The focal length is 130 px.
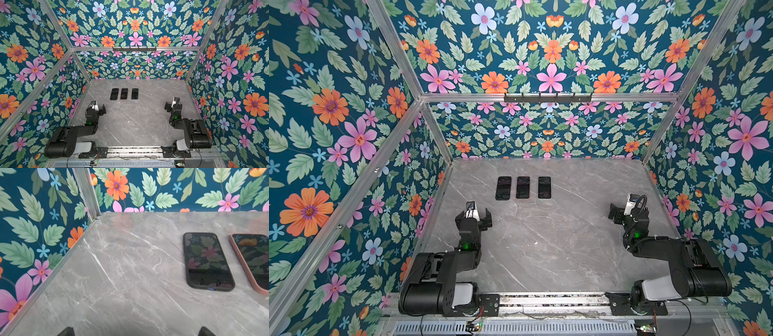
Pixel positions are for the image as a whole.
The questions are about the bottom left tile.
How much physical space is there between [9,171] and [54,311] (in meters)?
0.279

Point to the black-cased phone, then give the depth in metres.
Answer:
(208, 261), 0.247 metres

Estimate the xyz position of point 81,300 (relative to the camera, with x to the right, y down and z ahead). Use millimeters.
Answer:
(-95, 83, 222)

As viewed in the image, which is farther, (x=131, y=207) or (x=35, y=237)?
(x=131, y=207)

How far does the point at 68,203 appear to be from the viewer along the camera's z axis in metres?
0.421

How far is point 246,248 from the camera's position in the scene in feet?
0.865

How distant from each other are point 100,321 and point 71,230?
0.336 metres

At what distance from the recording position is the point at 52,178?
366 millimetres

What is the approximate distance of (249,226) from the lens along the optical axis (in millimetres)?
333

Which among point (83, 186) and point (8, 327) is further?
point (83, 186)

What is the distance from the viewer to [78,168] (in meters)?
0.441

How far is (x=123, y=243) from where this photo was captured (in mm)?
336

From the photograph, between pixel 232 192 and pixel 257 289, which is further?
pixel 232 192

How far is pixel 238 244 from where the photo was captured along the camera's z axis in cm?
27.5

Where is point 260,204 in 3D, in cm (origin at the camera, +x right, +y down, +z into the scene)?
(39.3, -13.8, 39.7)

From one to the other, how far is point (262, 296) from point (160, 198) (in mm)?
378

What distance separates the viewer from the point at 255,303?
18.4 centimetres

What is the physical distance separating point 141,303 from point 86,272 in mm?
138
